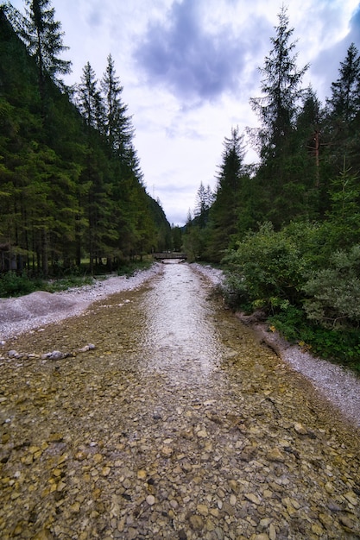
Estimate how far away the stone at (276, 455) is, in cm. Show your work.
Opposite edges: (266, 456), (283, 456)
True size ≈ 21.8 cm
Apparent size = 283 − 266 = 17 px
Focal length ≈ 220 px
Depth = focal length × true size / apparent size = 220 × 21.8 / 17 = 282.1 cm
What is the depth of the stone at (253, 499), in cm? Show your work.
Opposite edges: (244, 494), (260, 503)
True size ≈ 18.2 cm
Apparent size = √((260 − 244)² + (503 − 494)²) = 18 px
Depth = focal length × true size / apparent size = 220 × 18.2 / 18 = 222.4 cm
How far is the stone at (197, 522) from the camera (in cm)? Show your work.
Opposite edges: (196, 514), (196, 530)
True size ≈ 14.3 cm
Apparent size = 530 − 514 = 16 px
Depth = focal length × true size / apparent size = 220 × 14.3 / 16 = 196.6 cm
